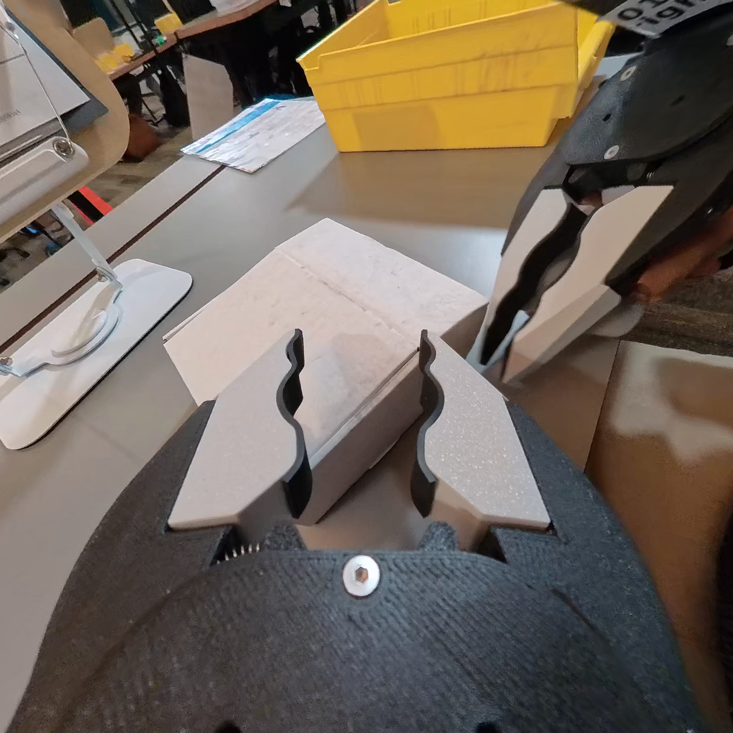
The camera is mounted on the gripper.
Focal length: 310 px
**Measure the straight-line distance from the printed sheet near <257, 135> to the grey table near <397, 190>. A rough figure will do.**
0.39 metres

**Say which is nearer to the lens: the grey table near <397, 190> or the white mailer box near <336, 277>.**
the white mailer box

**The tan cardboard box near <654, 475> vs the printed sheet near <257, 135>: is the first one nearer the camera?**
yes

**camera to pixel <711, 680> distance pls
A rough figure will do.**
0.15 metres

**depth from camera for the yellow bin near <456, 79>
A rough figure will do.**
0.30 metres

**Estimate the camera's range to pixel <159, 261>. A rough figure will do.**
0.40 metres

